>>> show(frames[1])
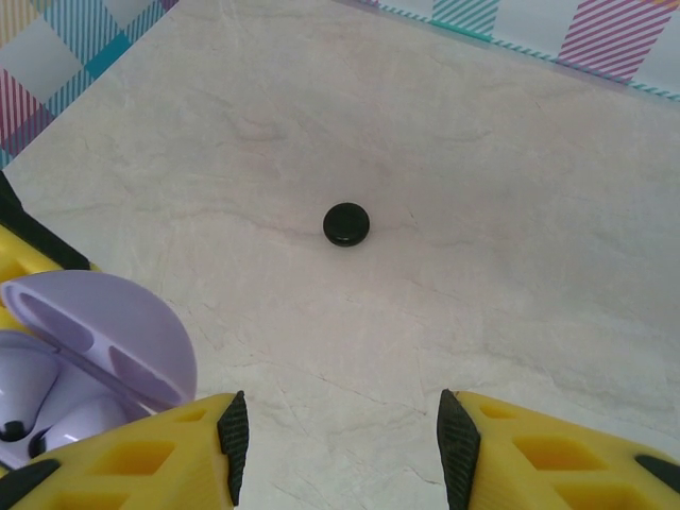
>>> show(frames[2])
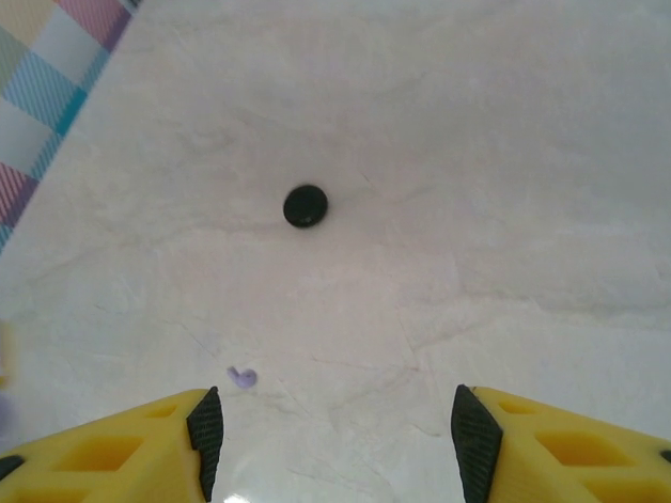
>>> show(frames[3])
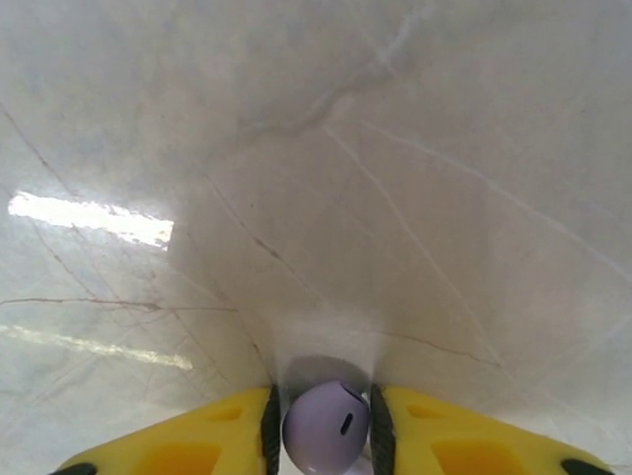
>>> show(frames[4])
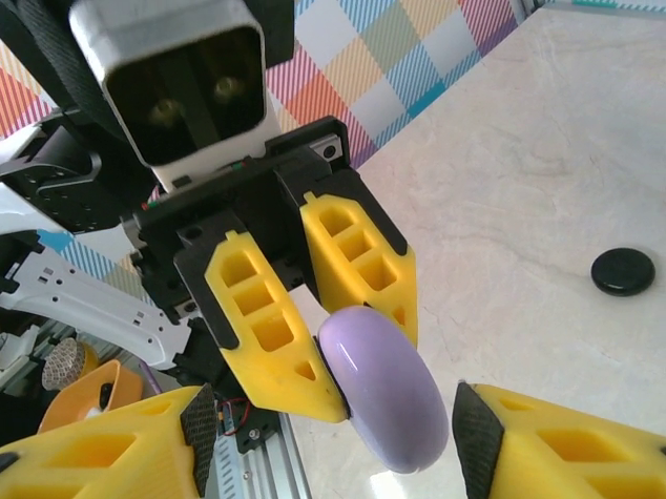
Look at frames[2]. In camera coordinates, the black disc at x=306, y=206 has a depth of 44.0 cm.
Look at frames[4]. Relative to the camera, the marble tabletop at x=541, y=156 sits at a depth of 53.7 cm.
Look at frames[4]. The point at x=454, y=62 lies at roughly 79.4 cm from the camera.
